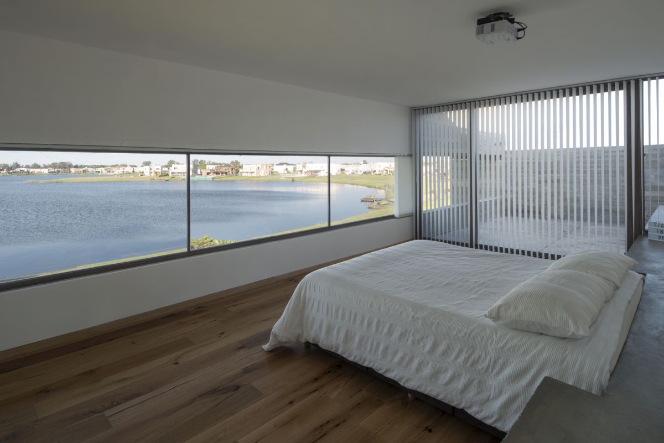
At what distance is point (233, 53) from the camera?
348 centimetres

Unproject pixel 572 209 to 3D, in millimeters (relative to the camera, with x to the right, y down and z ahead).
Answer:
(3214, -163, 5074)

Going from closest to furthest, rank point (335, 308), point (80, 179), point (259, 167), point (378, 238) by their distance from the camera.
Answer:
point (335, 308) → point (80, 179) → point (259, 167) → point (378, 238)

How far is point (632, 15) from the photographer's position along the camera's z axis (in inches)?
106

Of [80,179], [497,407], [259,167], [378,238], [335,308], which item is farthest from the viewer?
[378,238]

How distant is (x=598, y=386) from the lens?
1.58m

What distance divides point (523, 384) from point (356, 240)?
4213mm

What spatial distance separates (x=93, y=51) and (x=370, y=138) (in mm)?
3822

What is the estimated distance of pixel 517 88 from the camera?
5051 mm

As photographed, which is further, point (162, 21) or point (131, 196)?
point (131, 196)

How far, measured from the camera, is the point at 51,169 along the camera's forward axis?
3.24 m

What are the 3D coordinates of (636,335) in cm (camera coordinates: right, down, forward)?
(138, 52, 172)

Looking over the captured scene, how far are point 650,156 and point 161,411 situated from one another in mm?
5608

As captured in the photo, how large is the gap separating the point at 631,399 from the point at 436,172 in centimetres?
556

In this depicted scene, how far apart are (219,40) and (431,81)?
263 cm

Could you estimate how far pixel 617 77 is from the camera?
4.50 meters

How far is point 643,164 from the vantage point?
455cm

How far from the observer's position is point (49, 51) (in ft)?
9.97

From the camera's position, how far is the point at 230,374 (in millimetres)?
2652

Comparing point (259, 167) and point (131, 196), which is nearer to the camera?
point (131, 196)

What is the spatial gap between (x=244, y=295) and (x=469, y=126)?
171 inches

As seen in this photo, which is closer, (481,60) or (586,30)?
(586,30)

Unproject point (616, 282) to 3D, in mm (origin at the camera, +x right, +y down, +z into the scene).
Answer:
(1684, 361, 2250)
